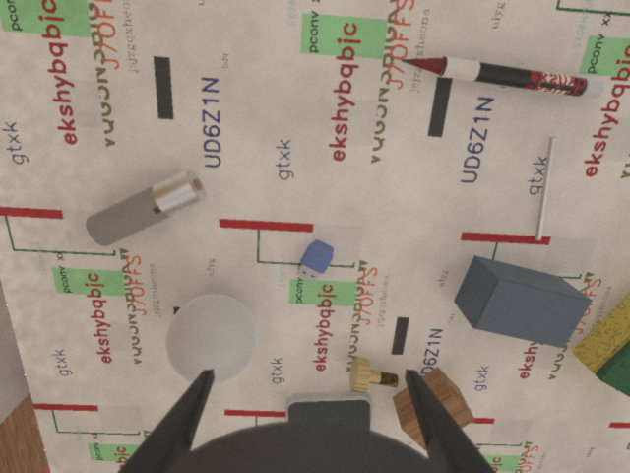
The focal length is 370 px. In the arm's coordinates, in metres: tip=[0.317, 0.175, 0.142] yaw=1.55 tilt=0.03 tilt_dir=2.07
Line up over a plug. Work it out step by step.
Plug: at (315, 260)
Spot straight below the gripper: (308, 255)
Error right in the picture ≈ 0.004 m
Error up in the picture ≈ -0.004 m
Picture right, in the arm's axes = (cos(yaw), sin(yaw)) = (cos(1.55), sin(1.55)) = (0.021, 1.000)
Picture up, in the arm's axes = (-sin(yaw), cos(yaw)) = (-1.000, 0.021)
Move = error right · picture right + error up · picture up = 0.004 · (0.021, 1.000) + (-0.004) · (-1.000, 0.021) = (0.004, 0.004) m
New position = tip + move = (0.317, 0.175) + (0.004, 0.004) = (0.321, 0.179) m
Distance to move = √(0.004² + 0.004²) = 0.006 m
Lined up before moving (within 0.02 m)? 0.006 < 0.02, so yes
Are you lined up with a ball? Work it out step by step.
Ball: at (212, 338)
Spot straight below the gripper: (308, 255)
Error right in the picture ≈ -0.056 m
Error up in the picture ≈ -0.032 m
Picture right, in the arm's axes = (cos(yaw), sin(yaw)) = (cos(1.55), sin(1.55)) = (0.021, 1.000)
Picture up, in the arm's axes = (-sin(yaw), cos(yaw)) = (-1.000, 0.021)
Move = error right · picture right + error up · picture up = -0.056 · (0.021, 1.000) + (-0.032) · (-1.000, 0.021) = (0.031, -0.057) m
New position = tip + move = (0.317, 0.175) + (0.031, -0.057) = (0.348, 0.118) m
Distance to move = √(0.031² + (-0.057)²) = 0.065 m
Lined up (within 0.02 m)? 0.065 ≥ 0.02, so no
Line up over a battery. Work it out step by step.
Battery: at (146, 208)
Spot straight below the gripper: (308, 255)
Error right in the picture ≈ -0.095 m
Error up in the picture ≈ 0.037 m
Picture right, in the arm's axes = (cos(yaw), sin(yaw)) = (cos(1.55), sin(1.55)) = (0.021, 1.000)
Picture up, in the arm's axes = (-sin(yaw), cos(yaw)) = (-1.000, 0.021)
Move = error right · picture right + error up · picture up = -0.095 · (0.021, 1.000) + 0.037 · (-1.000, 0.021) = (-0.039, -0.094) m
New position = tip + move = (0.317, 0.175) + (-0.039, -0.094) = (0.278, 0.081) m
Distance to move = √((-0.039)² + (-0.094)²) = 0.102 m
Lined up before moving (within 0.02 m)? 0.102 ≥ 0.02, so no
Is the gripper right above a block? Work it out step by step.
Block: at (520, 303)
Spot straight below the gripper: (308, 255)
Error right in the picture ≈ 0.129 m
Error up in the picture ≈ -0.020 m
Picture right, in the arm's axes = (cos(yaw), sin(yaw)) = (cos(1.55), sin(1.55)) = (0.021, 1.000)
Picture up, in the arm's axes = (-sin(yaw), cos(yaw)) = (-1.000, 0.021)
Move = error right · picture right + error up · picture up = 0.129 · (0.021, 1.000) + (-0.020) · (-1.000, 0.021) = (0.023, 0.129) m
New position = tip + move = (0.317, 0.175) + (0.023, 0.129) = (0.340, 0.304) m
Distance to move = √(0.023² + 0.129²) = 0.131 m
Lined up (within 0.02 m)? 0.131 ≥ 0.02, so no
